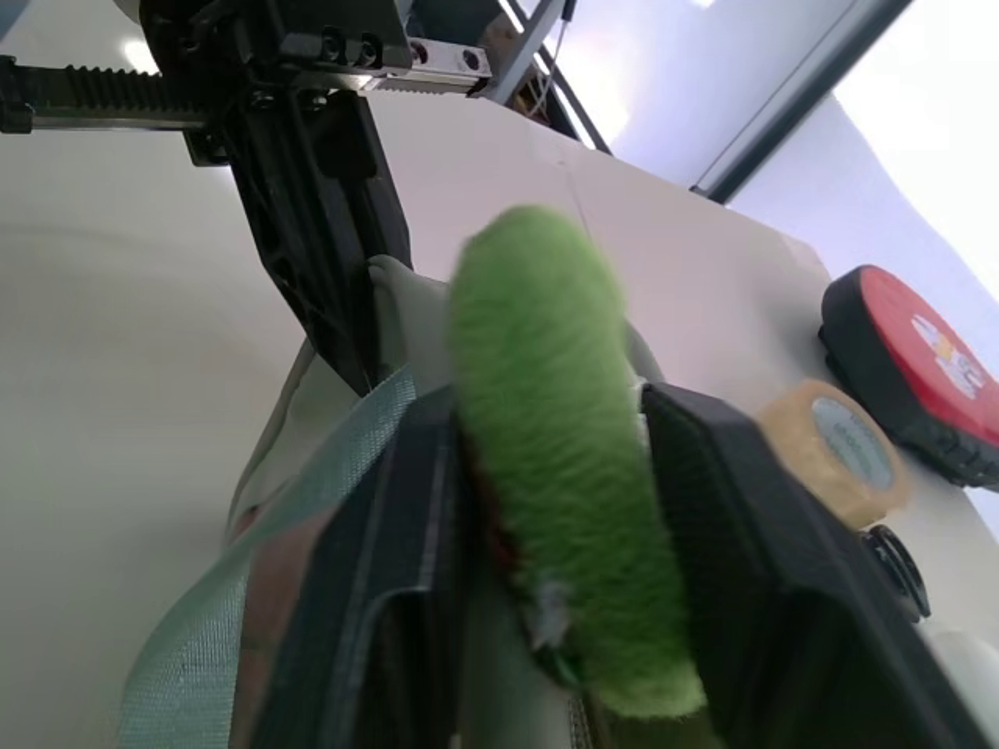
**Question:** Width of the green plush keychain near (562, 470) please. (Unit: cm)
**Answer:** 2.0 centimetres

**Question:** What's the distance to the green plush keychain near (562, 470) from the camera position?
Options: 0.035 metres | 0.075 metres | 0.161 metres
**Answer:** 0.075 metres

